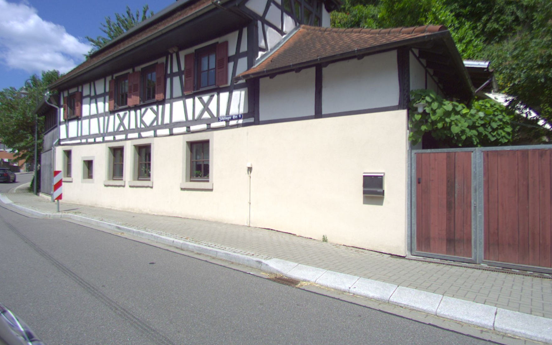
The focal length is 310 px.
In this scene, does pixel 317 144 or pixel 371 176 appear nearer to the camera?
pixel 371 176

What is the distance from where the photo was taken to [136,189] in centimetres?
1056

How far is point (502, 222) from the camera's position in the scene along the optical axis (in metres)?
5.10

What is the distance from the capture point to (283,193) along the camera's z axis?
7.26 meters

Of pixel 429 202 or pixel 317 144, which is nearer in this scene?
pixel 429 202

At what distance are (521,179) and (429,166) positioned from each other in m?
1.31

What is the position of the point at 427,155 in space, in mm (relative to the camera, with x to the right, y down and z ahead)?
(2746, -290, 5769)

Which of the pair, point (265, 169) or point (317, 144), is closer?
point (317, 144)

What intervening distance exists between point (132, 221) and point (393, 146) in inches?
275

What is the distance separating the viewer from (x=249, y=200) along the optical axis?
7838 mm

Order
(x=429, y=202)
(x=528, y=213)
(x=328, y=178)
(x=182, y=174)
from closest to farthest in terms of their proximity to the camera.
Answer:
(x=528, y=213) → (x=429, y=202) → (x=328, y=178) → (x=182, y=174)

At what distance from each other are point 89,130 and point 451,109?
1307 centimetres

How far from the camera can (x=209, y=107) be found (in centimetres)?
889

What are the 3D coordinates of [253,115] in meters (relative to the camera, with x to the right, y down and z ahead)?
(-0.56, -1.41, 8.04)

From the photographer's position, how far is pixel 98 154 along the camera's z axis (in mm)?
11970

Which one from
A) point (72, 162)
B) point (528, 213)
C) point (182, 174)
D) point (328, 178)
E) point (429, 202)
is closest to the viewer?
point (528, 213)

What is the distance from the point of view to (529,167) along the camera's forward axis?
4951 millimetres

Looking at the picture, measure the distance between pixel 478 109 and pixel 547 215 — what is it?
186 centimetres

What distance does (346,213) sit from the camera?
638cm

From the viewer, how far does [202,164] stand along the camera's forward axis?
917cm

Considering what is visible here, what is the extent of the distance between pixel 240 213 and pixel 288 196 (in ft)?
5.03

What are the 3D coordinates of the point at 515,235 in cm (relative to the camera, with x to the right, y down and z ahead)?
(375, 95, 501)

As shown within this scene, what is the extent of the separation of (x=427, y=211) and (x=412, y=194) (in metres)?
0.36
